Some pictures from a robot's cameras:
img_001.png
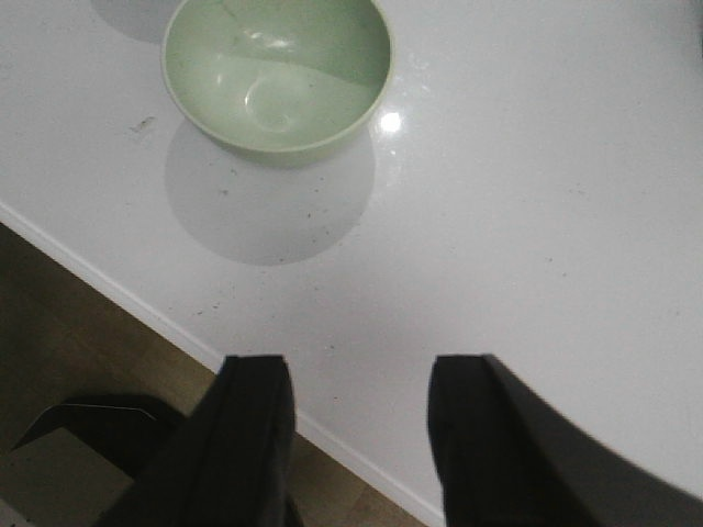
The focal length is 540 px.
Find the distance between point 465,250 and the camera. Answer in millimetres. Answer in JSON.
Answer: {"estimate_mm": 341}
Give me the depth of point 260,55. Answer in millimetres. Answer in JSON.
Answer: {"estimate_mm": 366}
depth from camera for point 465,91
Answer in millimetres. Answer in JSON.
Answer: {"estimate_mm": 379}
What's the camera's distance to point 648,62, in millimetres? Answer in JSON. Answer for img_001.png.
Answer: {"estimate_mm": 393}
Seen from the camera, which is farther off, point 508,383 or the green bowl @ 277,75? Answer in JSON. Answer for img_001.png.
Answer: {"estimate": "green bowl @ 277,75"}
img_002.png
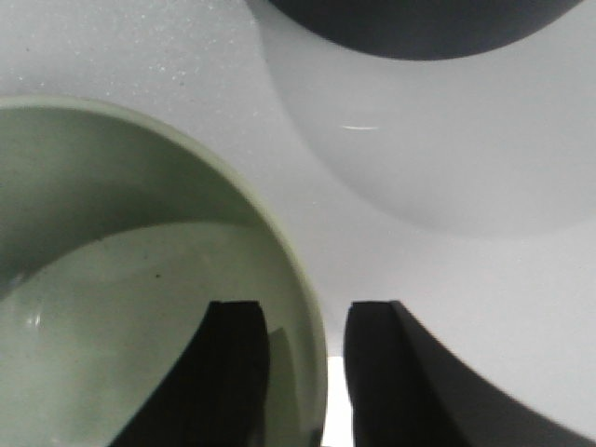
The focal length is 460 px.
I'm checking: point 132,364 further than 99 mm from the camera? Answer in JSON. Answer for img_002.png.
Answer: {"estimate": true}
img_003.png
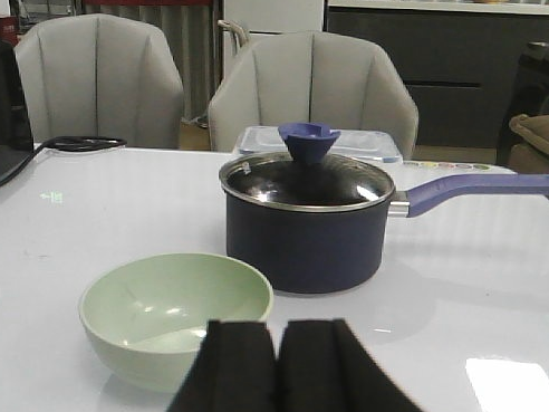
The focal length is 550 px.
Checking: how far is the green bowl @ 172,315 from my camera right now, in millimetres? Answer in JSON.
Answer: {"estimate_mm": 465}
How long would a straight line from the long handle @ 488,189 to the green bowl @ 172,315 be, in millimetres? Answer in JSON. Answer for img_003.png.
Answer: {"estimate_mm": 317}
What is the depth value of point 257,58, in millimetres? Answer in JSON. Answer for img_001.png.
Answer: {"estimate_mm": 365}
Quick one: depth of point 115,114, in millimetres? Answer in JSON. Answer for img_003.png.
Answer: {"estimate_mm": 1512}
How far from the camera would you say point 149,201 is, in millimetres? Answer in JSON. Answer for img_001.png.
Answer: {"estimate_mm": 344}
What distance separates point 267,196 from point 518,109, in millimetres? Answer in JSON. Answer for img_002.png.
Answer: {"estimate_mm": 99}
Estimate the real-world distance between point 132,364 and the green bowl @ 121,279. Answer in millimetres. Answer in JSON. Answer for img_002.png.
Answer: {"estimate_mm": 30}
